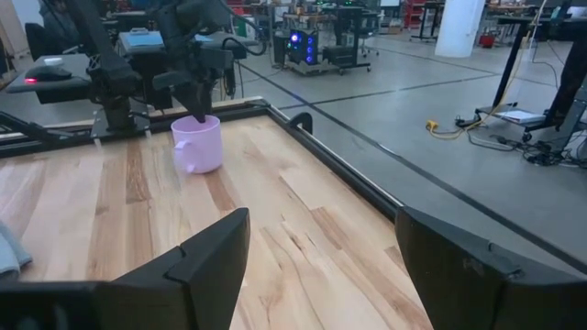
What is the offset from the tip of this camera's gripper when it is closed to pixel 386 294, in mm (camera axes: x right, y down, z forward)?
(94, 128, 227)

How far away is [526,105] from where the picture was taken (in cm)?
315.3

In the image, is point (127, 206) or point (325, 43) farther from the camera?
point (325, 43)

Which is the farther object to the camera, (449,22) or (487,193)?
(449,22)

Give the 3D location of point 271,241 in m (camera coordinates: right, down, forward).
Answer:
(-0.031, 0.104, 0.411)

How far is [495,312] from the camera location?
61mm

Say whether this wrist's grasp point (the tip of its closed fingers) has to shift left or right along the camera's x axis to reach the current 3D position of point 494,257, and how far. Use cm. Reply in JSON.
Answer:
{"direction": "right", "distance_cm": 3.5}

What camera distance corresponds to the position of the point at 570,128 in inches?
92.33

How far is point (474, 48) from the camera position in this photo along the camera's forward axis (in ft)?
19.309

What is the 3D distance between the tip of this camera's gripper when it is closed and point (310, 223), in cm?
34.3

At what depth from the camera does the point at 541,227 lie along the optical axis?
1.694 meters

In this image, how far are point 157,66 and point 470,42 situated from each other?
220.31 inches

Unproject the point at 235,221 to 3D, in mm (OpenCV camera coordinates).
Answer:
(-18, 17, 92)

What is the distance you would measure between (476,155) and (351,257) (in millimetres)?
2542

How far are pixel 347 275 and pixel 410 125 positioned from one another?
2904mm

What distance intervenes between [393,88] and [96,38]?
397.9 centimetres

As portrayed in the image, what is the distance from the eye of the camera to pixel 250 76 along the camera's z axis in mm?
4642

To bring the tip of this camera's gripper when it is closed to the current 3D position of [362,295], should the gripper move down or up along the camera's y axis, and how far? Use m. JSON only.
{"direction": "down", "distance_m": 0.129}

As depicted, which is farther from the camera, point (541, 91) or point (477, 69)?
point (477, 69)

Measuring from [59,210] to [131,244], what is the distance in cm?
16.8

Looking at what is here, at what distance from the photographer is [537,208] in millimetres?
1854

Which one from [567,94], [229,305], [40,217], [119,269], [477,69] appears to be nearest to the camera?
[229,305]

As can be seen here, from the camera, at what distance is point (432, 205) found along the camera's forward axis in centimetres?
188.2

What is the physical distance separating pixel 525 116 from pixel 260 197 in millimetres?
3201

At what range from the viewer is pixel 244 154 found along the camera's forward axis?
63.4 cm

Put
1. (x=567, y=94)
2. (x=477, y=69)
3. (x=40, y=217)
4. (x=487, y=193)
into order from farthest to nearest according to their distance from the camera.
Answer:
(x=477, y=69), (x=567, y=94), (x=487, y=193), (x=40, y=217)

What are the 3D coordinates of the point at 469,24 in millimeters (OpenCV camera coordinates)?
(2896, -2352, 4886)
